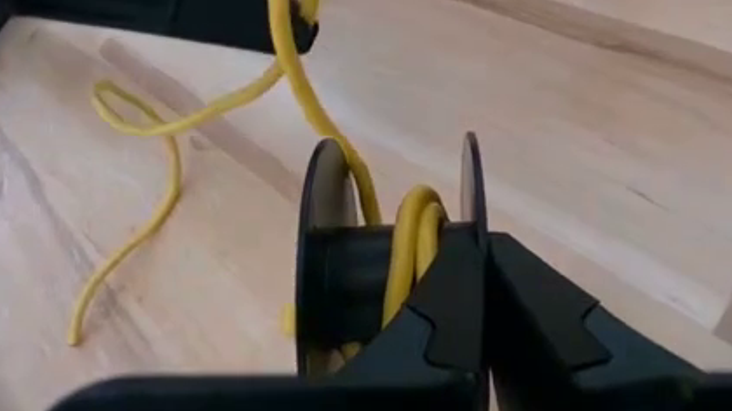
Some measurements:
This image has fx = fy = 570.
Prompt: How much distance separates the camera from point column 645, row 61?
a) 19.4 cm
b) 4.8 cm
c) 38.9 cm
d) 9.7 cm
Response: a)

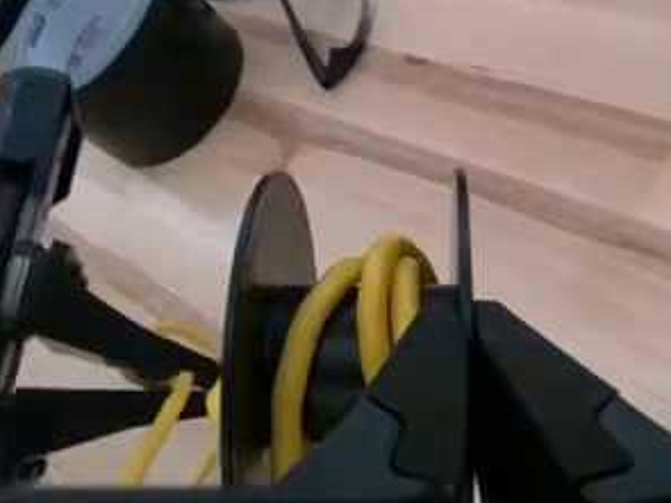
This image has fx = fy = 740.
Prompt: How much distance separates the camera from point column 606, row 17?
a) 31.6 cm
b) 116.2 cm
c) 60.6 cm
Response: a)

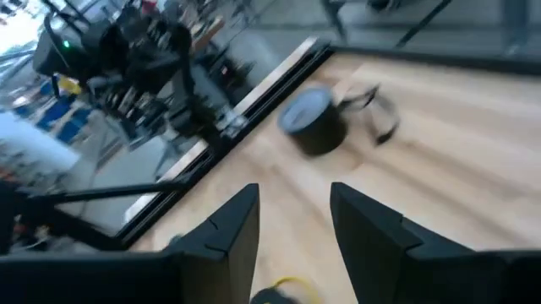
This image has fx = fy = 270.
Prompt: How much distance separates the camera from point column 379, row 72?
a) 53.1 cm
b) 25.3 cm
c) 111.3 cm
d) 12.1 cm
Response: a)

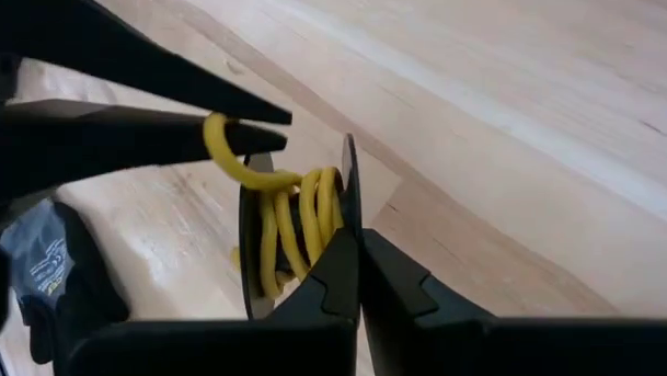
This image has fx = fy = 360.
Prompt: How much distance separates the camera from point column 384, row 334?
a) 3.8 cm
b) 7.8 cm
Response: b)

